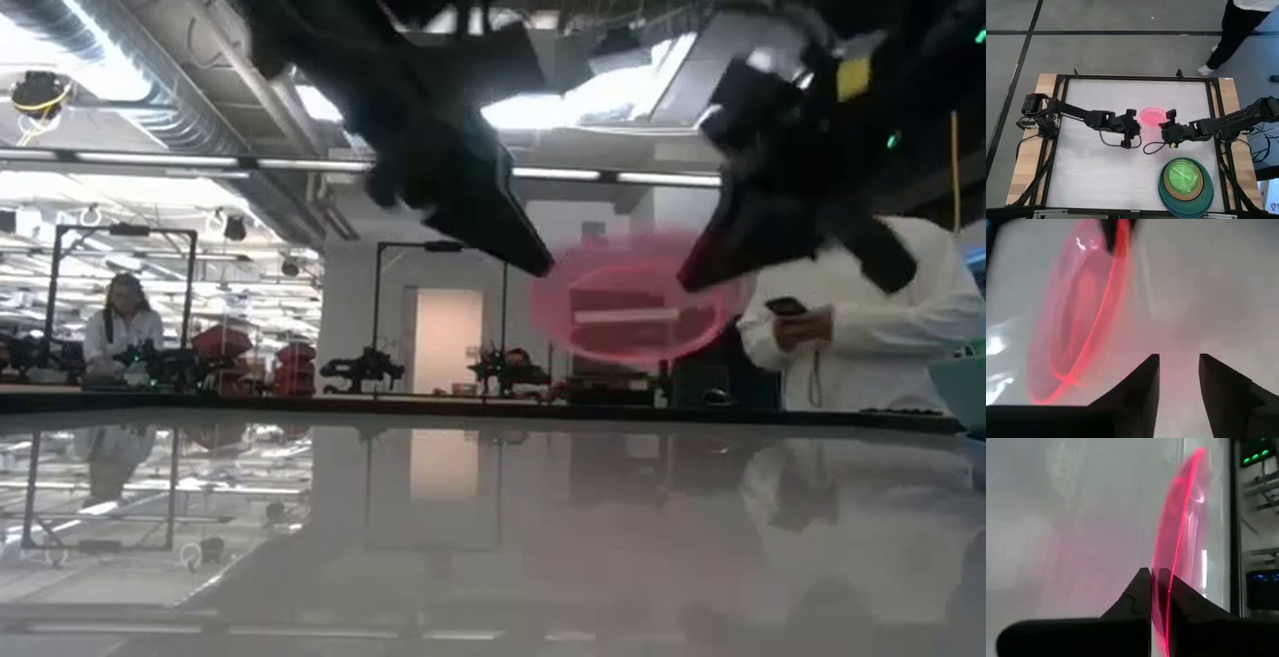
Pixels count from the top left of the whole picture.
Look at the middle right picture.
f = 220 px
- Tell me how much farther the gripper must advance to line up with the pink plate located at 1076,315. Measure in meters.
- I'd say 0.179m.
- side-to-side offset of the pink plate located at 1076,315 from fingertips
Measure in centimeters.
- Looks like 12.0cm left.
